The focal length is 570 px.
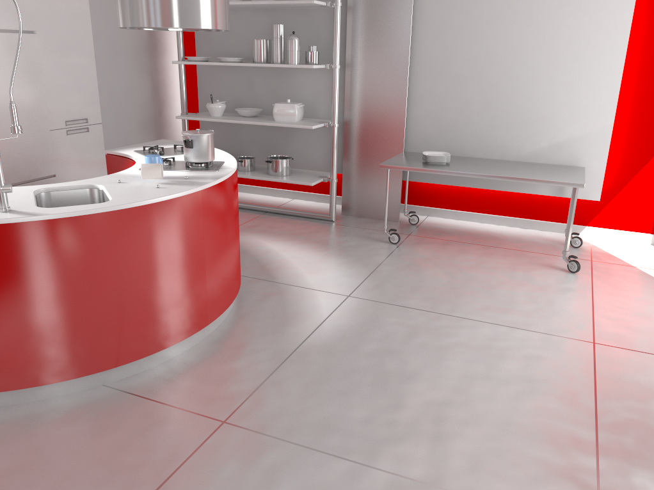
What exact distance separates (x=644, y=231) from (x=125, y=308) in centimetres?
440

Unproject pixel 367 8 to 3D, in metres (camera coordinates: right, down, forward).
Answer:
(0.36, -2.08, 4.99)

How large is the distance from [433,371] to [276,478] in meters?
1.08

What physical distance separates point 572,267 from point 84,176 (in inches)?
169

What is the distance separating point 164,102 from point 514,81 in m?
3.61

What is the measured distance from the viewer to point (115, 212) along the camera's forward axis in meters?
2.52

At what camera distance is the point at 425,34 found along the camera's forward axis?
4.93 metres

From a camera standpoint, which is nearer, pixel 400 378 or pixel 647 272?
pixel 400 378

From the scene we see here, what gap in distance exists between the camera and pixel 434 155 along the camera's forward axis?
476 centimetres

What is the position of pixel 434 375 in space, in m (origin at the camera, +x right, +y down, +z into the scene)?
(0.55, 0.66, 2.87)

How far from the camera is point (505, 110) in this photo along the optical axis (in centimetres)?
485

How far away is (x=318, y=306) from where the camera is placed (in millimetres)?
3633

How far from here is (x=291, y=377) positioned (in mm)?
2835

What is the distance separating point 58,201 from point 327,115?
3.17m

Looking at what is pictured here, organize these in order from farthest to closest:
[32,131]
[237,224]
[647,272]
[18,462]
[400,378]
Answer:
[32,131] → [647,272] → [237,224] → [400,378] → [18,462]

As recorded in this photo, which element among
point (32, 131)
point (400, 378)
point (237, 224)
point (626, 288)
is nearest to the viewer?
point (400, 378)

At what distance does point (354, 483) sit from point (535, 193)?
11.7 feet

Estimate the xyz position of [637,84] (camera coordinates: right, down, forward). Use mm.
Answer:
(2556, -1319, 4669)

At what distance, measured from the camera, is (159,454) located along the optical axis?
228cm

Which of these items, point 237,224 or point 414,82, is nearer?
point 237,224

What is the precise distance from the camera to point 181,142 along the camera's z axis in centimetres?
425

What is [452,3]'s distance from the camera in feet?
15.7

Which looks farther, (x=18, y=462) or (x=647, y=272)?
(x=647, y=272)
